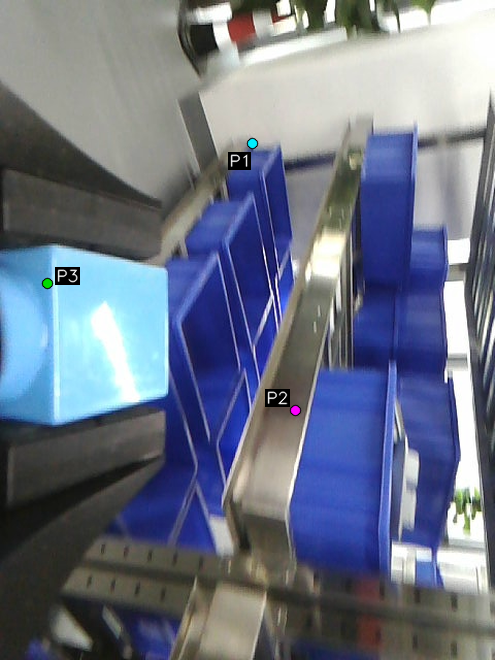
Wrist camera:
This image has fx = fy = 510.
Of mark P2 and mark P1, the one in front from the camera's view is mark P2.
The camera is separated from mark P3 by 0.3 ft.
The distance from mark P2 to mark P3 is 2.7 ft.
